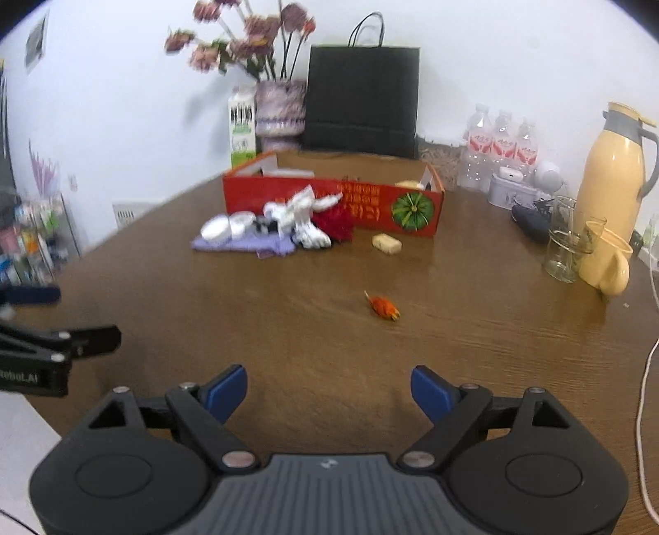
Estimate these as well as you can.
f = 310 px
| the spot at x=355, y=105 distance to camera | 56.5 cm. |
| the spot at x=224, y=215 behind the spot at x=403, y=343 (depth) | 21.4 cm. |
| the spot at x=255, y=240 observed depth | 37.4 cm. |
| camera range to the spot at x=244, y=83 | 68.1 cm. |
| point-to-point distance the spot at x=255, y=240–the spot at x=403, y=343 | 22.9 cm. |
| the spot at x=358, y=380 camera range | 21.5 cm. |
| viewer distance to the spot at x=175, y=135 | 82.3 cm. |
